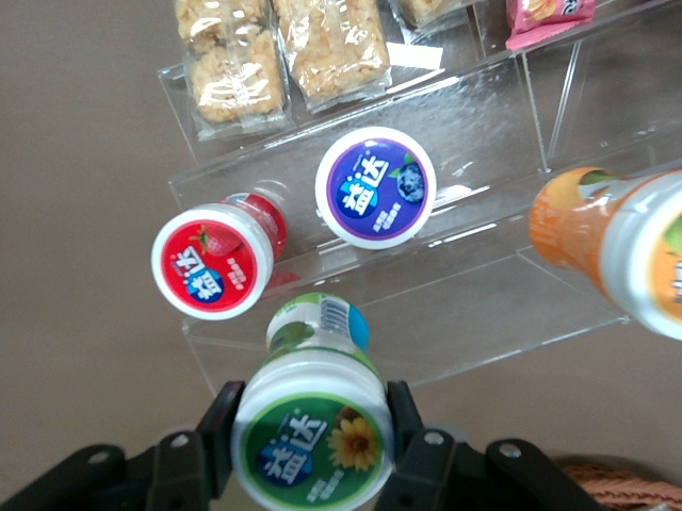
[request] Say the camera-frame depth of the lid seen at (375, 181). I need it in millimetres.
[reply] About 182 mm.
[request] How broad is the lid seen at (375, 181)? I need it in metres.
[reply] About 0.054 m.
